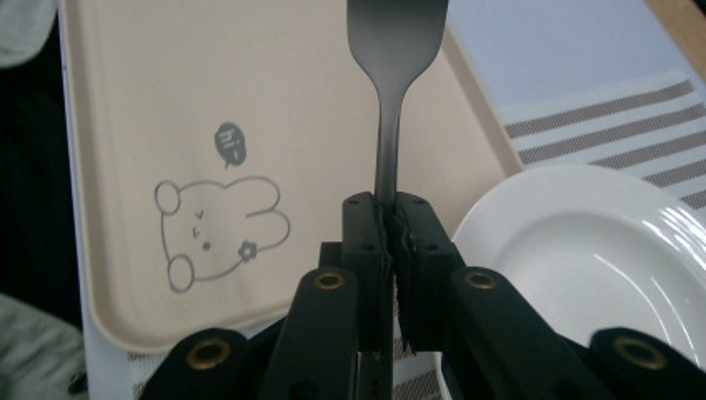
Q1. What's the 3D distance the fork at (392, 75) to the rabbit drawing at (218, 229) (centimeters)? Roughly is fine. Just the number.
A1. 15

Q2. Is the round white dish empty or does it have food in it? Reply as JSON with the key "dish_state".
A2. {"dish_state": "empty"}

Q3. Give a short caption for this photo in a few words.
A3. Gripper holding a metal utensil over a tray

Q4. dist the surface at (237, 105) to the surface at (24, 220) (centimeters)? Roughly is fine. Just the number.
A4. 18

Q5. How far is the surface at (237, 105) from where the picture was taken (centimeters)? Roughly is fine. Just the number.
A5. 25

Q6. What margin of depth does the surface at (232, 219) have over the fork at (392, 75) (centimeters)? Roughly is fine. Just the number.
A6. 11

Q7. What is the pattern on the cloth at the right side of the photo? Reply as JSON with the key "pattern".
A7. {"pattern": "stripes"}

